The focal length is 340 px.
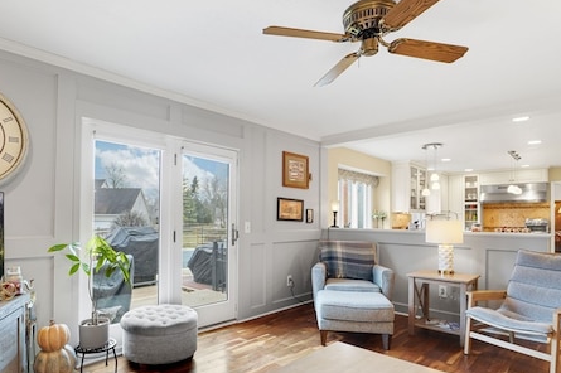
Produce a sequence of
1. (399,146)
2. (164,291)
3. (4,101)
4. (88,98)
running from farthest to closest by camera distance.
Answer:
(399,146) → (164,291) → (88,98) → (4,101)

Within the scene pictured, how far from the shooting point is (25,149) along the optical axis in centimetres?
225

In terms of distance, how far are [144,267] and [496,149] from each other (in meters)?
6.22

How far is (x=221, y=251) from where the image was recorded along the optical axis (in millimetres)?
3827

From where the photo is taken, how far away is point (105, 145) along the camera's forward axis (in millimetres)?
2873

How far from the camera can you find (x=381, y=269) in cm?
393

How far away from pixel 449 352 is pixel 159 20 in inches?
142

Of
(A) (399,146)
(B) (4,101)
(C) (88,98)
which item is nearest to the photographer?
(B) (4,101)

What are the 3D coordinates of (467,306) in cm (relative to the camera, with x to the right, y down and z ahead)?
(177, 117, 351)

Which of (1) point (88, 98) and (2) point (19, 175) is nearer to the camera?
(2) point (19, 175)

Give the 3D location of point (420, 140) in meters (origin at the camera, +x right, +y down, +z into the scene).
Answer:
(2.13, -0.70, 5.75)

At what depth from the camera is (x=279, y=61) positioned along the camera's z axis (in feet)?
9.01

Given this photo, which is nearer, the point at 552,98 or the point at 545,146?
the point at 552,98

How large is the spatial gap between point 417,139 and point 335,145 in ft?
4.28

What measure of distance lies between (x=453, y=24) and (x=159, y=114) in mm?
2415

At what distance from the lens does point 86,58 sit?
254 centimetres

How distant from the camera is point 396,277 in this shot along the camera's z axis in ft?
15.1

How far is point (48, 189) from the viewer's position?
7.91 feet

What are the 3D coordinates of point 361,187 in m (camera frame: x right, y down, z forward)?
(1.59, 0.03, 7.30)

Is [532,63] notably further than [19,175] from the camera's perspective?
Yes

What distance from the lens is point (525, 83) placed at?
11.1 ft

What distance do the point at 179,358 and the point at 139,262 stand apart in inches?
37.5

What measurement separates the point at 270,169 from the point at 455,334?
106 inches
